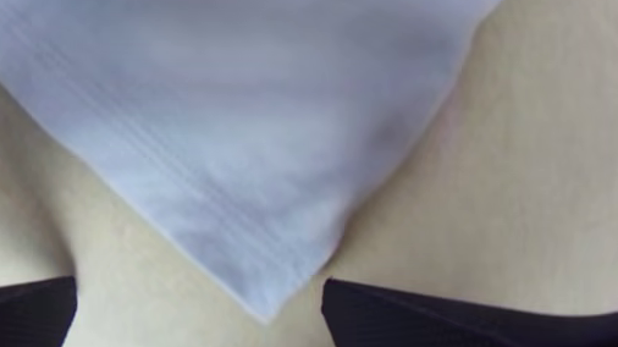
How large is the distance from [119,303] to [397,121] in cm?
10.4

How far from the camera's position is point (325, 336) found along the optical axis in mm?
139

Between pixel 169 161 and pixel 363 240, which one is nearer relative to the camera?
pixel 169 161

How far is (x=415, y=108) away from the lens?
0.137 metres

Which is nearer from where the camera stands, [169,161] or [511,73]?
[169,161]

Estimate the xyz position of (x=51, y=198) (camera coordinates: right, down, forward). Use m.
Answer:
(-0.070, 0.007, 0.101)

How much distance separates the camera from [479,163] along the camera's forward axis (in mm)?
151

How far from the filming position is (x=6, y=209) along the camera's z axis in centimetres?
9.6

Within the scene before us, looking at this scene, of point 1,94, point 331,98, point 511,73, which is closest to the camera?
point 1,94

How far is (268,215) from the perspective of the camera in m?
0.124

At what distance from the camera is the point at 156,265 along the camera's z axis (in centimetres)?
11.4

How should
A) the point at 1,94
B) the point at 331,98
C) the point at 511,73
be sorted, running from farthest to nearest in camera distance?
the point at 511,73 > the point at 331,98 > the point at 1,94

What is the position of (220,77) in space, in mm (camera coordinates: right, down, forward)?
(-24, -27, 114)

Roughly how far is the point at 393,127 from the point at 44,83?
10.6cm

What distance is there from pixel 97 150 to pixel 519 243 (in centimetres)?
16.6

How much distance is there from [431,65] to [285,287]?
3.47 inches

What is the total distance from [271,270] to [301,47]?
6.8cm

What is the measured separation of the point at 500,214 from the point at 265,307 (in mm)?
100

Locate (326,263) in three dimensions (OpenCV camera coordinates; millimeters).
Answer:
(6, 28, 133)

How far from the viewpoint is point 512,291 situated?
169mm

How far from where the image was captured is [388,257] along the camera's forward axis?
14.1 cm

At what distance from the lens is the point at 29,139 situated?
9.7cm
